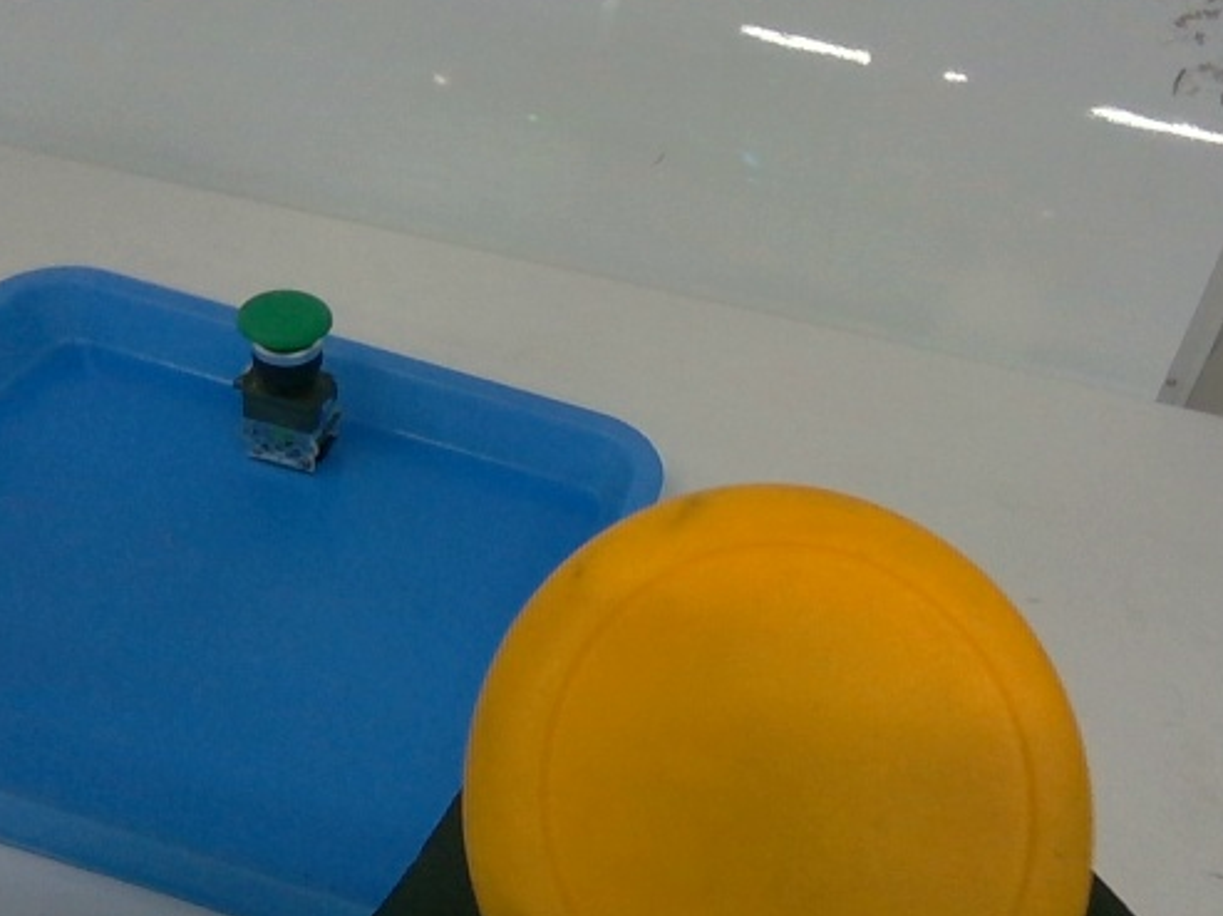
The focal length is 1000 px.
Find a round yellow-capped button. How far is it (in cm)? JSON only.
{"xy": [782, 755], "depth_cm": 6.4}
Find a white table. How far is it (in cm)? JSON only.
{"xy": [1209, 589], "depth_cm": 50.2}
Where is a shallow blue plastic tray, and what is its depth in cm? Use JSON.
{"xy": [63, 616], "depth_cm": 36.3}
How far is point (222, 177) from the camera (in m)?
0.629
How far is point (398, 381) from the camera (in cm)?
45.7
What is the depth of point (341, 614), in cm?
38.7
